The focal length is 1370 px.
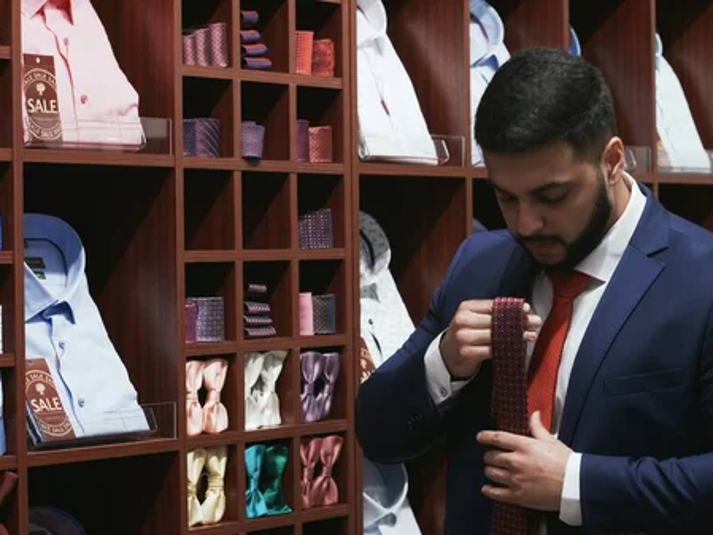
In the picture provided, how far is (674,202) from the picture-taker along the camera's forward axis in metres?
4.47

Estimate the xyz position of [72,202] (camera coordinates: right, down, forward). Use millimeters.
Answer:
(-703, -161, 3409)

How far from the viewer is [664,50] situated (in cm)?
456

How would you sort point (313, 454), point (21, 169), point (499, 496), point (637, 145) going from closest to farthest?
point (499, 496) < point (21, 169) < point (313, 454) < point (637, 145)

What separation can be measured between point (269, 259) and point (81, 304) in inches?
17.8

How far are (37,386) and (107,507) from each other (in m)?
0.54

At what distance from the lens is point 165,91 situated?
3.12 metres

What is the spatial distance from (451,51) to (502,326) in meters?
1.87

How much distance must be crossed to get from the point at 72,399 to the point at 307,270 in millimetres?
771

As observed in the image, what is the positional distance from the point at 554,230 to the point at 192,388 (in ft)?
4.66

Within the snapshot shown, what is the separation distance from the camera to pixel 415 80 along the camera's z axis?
381 centimetres

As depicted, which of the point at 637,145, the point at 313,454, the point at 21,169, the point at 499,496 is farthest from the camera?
the point at 637,145

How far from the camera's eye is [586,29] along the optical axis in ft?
14.3

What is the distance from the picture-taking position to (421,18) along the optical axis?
378cm

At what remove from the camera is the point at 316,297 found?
3409 mm

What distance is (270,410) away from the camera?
10.9 ft

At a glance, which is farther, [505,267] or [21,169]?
[21,169]

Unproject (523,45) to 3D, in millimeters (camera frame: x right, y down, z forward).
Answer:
(489, -653, 4019)

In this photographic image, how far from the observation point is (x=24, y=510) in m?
2.86

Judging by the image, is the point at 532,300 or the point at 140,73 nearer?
the point at 532,300

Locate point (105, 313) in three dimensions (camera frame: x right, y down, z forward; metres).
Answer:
(-0.62, 0.11, 3.38)

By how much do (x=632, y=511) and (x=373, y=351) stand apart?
1.74m

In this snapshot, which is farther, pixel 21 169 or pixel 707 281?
pixel 21 169
